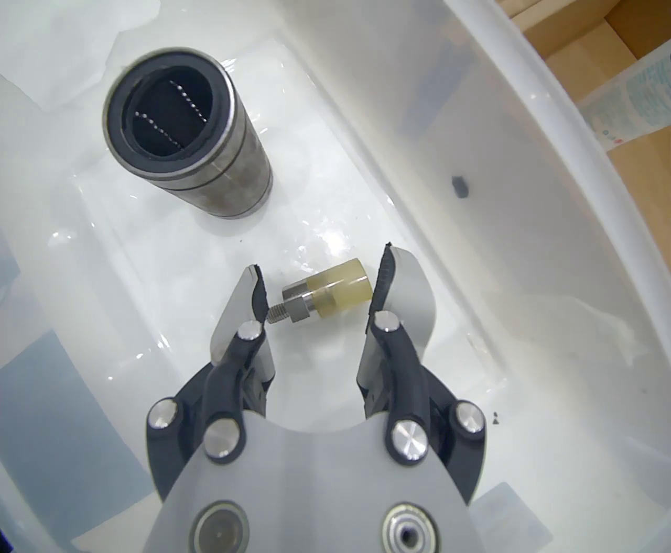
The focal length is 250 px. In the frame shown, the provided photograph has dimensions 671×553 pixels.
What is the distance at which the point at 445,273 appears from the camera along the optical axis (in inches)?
6.04

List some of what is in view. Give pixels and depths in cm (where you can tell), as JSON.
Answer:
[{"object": "bin wall", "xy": [525, 131]}, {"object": "bearing", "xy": [185, 160], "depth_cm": 8.6}, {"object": "small stud", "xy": [326, 300]}]

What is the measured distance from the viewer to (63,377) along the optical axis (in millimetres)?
156

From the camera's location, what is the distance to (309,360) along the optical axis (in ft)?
0.508

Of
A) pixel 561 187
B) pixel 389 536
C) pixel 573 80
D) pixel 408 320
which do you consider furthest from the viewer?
pixel 573 80

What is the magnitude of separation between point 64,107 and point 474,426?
0.285 metres

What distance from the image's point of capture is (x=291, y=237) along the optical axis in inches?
6.13

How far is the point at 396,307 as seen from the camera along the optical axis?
0.313 ft

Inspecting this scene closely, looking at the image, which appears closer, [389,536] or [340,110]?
[389,536]

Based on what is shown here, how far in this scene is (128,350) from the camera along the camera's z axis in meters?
0.155

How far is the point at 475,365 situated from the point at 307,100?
0.650 ft

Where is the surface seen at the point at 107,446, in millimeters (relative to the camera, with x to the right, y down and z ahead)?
(-143, 120, 155)

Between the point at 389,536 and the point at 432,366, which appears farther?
the point at 432,366

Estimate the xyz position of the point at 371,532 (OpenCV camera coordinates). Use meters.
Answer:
(0.009, 0.049, 0.043)

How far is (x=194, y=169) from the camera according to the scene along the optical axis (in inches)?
3.44

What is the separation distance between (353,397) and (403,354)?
0.309 ft

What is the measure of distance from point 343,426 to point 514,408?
110 millimetres

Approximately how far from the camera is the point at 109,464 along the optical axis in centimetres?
15.6
